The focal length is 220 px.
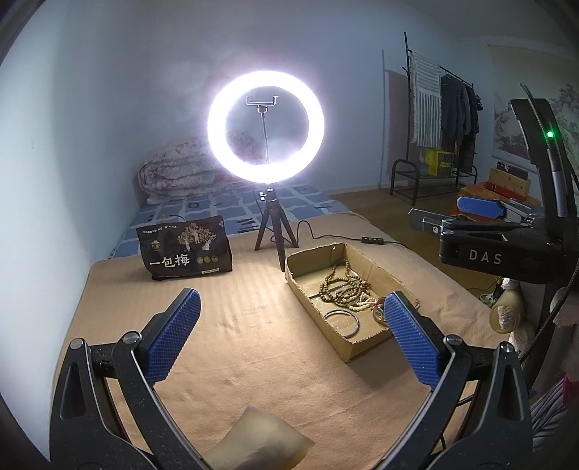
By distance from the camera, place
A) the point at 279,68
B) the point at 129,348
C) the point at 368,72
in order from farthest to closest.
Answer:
the point at 368,72, the point at 279,68, the point at 129,348

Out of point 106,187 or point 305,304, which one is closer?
point 305,304

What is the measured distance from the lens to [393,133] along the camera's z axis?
2063 millimetres

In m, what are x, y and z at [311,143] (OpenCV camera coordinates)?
(0.050, -0.195, 0.486)

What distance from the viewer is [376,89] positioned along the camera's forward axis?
178.9cm

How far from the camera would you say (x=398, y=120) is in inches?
79.42

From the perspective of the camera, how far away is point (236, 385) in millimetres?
276

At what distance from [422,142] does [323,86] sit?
106.5cm

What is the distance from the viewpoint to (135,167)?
3.359 ft

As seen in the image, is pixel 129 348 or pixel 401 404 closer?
pixel 129 348

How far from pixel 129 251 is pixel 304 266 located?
0.647 meters

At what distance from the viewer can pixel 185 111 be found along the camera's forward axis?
4.293 ft

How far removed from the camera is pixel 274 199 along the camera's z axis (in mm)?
545

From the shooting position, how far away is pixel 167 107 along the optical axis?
124.3 cm

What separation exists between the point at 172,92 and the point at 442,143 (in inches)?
104.64

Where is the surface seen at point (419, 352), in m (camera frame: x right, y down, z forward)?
(0.054, 0.052, 0.071)

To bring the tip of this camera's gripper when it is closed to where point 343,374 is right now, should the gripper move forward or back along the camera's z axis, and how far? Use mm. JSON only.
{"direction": "forward", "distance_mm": 160}

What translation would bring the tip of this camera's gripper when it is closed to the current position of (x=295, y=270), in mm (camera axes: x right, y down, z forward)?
(12, 64, 380)

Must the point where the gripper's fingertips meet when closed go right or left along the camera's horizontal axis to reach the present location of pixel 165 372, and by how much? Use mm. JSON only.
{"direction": "left", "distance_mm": 52}

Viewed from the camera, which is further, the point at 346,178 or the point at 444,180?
the point at 444,180

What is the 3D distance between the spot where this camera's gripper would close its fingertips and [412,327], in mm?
74

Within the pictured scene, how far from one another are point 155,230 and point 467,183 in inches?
143.81

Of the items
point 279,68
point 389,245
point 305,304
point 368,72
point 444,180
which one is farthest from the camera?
point 444,180

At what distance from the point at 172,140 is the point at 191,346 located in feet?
4.879

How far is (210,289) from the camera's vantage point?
488mm

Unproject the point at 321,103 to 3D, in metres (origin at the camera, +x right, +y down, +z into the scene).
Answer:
(0.273, -1.078, 1.695)

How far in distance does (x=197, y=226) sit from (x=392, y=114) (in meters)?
2.303
